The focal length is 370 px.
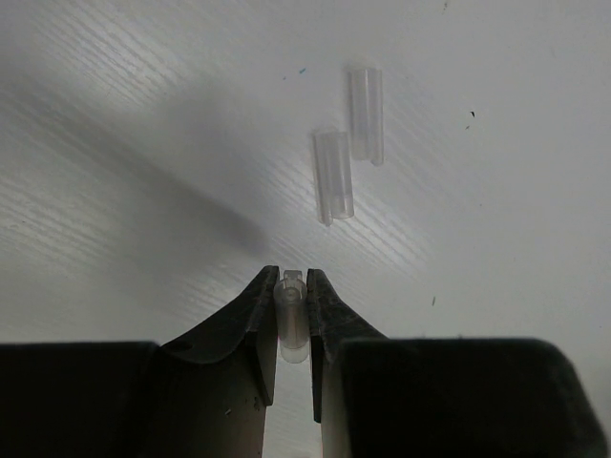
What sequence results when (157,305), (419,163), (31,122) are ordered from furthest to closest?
(419,163)
(157,305)
(31,122)

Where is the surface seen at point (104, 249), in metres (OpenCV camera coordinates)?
(-0.084, 0.006, 0.152)

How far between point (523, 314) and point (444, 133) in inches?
5.54

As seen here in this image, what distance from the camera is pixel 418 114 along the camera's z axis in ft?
0.597

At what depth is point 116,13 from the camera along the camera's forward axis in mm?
132

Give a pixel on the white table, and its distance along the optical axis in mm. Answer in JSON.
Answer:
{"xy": [115, 143], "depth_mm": 143}

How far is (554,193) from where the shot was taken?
0.226m

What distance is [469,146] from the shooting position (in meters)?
0.197

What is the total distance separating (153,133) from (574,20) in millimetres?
221

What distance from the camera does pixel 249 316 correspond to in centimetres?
9.4

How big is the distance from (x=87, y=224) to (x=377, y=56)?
5.63 inches

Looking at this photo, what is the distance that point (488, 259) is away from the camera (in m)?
0.223

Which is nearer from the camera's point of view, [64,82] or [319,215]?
[64,82]

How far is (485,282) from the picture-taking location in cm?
22.8

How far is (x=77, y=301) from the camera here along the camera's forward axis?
0.507 ft

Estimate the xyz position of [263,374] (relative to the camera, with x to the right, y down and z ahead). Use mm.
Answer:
(-11, 35, 94)

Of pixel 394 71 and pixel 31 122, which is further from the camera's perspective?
pixel 394 71

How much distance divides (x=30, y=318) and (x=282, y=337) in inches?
4.18

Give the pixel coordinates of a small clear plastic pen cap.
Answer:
[292,329]
